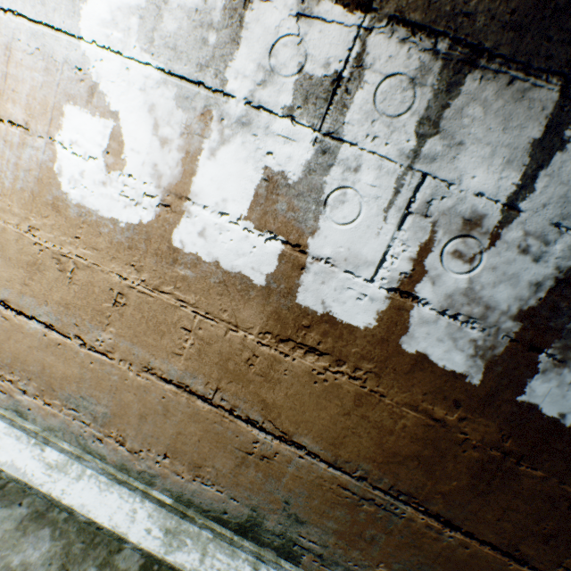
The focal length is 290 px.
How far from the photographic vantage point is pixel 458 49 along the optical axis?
0.76 meters

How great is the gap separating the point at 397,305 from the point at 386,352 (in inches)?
6.1

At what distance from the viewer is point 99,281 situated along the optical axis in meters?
1.03

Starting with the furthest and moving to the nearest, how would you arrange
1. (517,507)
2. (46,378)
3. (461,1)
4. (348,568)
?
(46,378) → (348,568) → (517,507) → (461,1)

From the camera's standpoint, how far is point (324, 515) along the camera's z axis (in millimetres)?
1023

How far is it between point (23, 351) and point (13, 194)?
598 millimetres

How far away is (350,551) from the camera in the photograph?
3.37 ft

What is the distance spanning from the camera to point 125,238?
99 centimetres

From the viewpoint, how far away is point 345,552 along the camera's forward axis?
1.03 meters

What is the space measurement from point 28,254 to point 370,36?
135 centimetres

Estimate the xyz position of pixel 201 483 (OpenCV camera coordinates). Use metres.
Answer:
(-0.32, 0.75, 1.09)

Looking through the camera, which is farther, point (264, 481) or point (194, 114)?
point (264, 481)

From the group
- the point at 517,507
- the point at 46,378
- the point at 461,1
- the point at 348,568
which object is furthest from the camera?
the point at 46,378

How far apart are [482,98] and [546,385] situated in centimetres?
84

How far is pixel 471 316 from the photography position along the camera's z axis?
2.79 ft

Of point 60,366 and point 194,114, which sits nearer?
point 194,114

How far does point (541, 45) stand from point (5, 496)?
87.5 inches

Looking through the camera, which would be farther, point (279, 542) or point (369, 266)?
point (279, 542)

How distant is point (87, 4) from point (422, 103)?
1.07 metres

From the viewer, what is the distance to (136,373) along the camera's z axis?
3.49 ft

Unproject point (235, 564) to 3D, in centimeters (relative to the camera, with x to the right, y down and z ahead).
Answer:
(-18, 104, 106)

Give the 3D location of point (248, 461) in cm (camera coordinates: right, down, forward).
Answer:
(-14, 64, 104)

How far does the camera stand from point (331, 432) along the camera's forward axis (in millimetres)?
973
